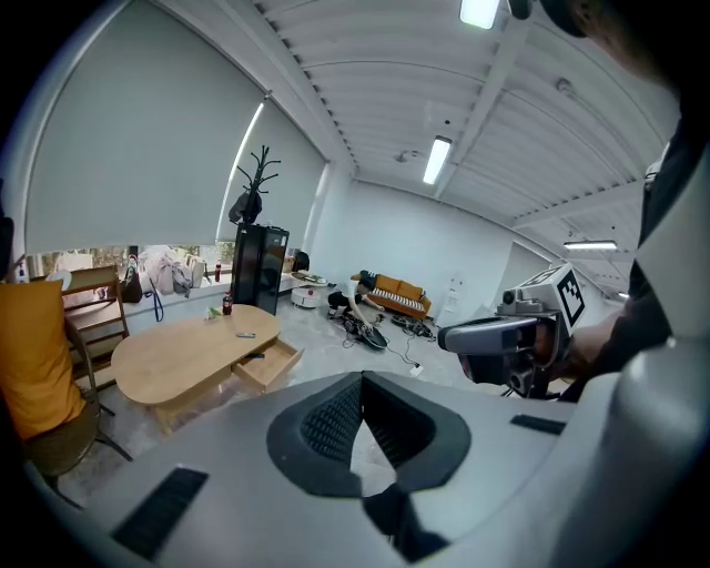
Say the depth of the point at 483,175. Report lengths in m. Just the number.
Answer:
2.07
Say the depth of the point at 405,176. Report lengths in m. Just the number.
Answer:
3.28
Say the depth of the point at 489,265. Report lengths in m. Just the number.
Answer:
3.21
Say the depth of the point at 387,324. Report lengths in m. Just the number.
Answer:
2.78
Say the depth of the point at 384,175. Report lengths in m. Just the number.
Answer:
3.48
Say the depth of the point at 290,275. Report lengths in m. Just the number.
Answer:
2.57
